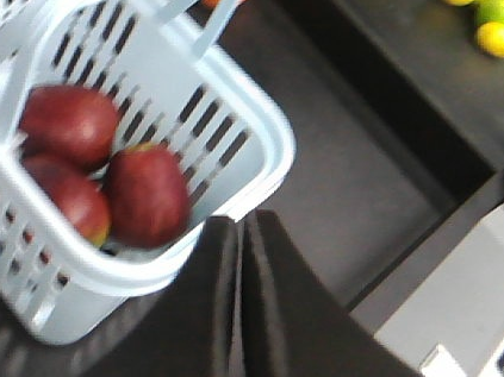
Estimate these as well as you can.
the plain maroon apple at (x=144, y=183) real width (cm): 6.0
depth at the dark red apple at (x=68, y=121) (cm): 44.8
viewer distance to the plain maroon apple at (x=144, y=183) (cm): 44.2
